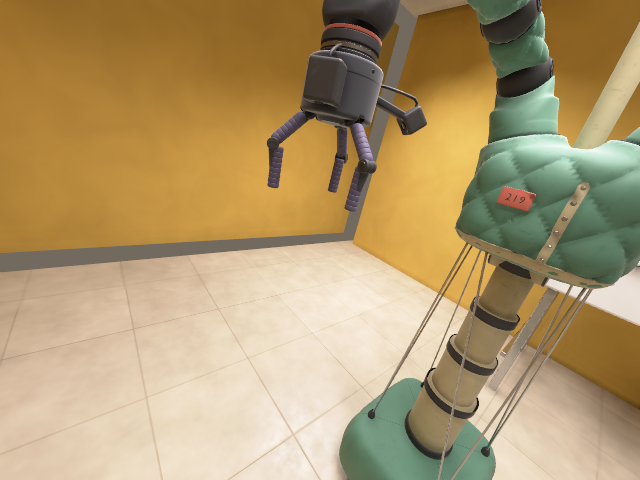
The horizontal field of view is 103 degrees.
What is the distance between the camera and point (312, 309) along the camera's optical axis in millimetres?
1888

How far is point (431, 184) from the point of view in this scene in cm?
260.9

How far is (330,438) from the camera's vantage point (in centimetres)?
107.5

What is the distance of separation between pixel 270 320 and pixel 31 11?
2.21m

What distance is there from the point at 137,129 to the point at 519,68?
2269 mm

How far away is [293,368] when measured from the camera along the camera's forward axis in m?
1.36

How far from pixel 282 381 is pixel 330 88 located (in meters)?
1.36

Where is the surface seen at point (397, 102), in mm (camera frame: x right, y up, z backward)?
(869, 1542, -2841)

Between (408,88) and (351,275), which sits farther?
(408,88)

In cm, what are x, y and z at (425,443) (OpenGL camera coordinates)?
(37.5, -72.3, -90.0)

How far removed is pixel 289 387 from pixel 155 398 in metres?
0.58

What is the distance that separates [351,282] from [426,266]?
0.89 meters

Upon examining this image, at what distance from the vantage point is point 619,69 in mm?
572

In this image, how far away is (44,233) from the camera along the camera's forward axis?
1.79 m

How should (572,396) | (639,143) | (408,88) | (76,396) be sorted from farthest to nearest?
(408,88) > (572,396) > (76,396) > (639,143)

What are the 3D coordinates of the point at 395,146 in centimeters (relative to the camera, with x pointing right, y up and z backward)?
(86.2, 106.7, -289.3)

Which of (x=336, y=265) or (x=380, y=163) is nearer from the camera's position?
(x=336, y=265)

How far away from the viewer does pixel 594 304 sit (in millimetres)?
1172

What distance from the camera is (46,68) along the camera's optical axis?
4.956ft

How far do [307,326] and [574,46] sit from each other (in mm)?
2707

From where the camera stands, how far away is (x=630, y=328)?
1.67 meters

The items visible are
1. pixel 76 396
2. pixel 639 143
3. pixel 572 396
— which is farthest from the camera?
pixel 572 396
